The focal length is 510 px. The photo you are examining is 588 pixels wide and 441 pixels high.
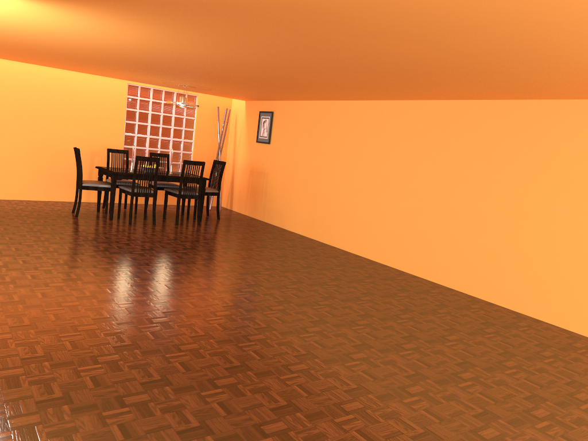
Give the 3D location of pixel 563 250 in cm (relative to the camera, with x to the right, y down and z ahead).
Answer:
(205, 23, 388)

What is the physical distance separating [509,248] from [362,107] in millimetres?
2332

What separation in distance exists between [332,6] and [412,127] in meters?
3.16

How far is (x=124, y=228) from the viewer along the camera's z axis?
5662 mm

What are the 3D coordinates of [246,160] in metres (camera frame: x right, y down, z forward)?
(-0.72, -0.92, 7.76)

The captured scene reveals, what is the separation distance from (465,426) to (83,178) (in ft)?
20.5

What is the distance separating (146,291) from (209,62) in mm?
1943

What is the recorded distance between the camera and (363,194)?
18.6ft

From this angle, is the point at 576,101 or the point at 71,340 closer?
the point at 71,340

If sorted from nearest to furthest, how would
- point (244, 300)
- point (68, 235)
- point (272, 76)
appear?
1. point (244, 300)
2. point (272, 76)
3. point (68, 235)

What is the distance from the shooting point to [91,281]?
363 cm

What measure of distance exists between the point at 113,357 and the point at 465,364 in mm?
1928

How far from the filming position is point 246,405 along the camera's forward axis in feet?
7.18

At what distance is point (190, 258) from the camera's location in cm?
467

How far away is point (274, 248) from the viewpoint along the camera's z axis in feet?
18.1

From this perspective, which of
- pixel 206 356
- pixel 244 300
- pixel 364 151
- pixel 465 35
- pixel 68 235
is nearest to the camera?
pixel 465 35

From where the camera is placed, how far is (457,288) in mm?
4648

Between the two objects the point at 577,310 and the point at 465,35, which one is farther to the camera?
the point at 577,310

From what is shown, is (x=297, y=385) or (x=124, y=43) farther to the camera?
(x=124, y=43)

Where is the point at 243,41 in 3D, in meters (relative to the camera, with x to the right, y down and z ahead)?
(-0.31, -1.10, 3.13)

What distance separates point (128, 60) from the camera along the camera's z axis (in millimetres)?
4645

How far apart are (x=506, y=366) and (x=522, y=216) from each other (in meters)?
1.59

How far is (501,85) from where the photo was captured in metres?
3.59
